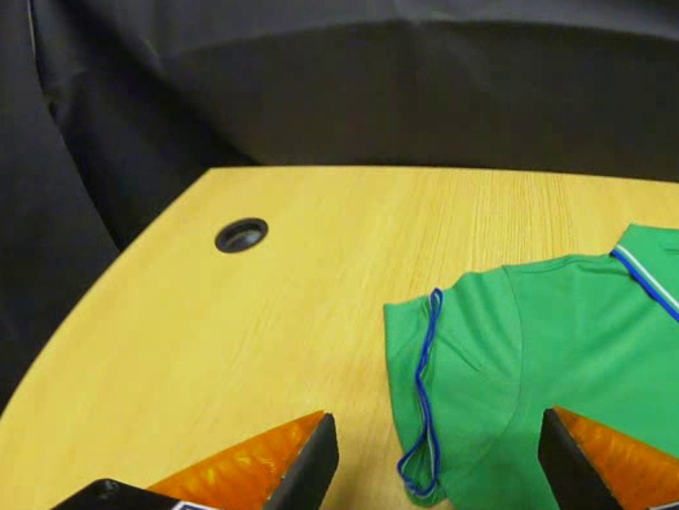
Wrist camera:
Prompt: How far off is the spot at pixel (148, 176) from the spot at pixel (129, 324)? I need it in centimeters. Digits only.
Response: 32.0

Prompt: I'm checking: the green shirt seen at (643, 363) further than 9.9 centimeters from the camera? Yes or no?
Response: Yes

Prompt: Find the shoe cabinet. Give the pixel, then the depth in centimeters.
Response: Can't see any shoe cabinet

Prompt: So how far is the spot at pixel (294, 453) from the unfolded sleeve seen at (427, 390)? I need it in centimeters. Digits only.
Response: 11.4

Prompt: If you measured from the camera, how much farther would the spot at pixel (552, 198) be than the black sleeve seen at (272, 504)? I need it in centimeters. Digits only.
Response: Not in frame

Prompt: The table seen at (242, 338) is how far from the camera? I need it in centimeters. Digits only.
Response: 27.3

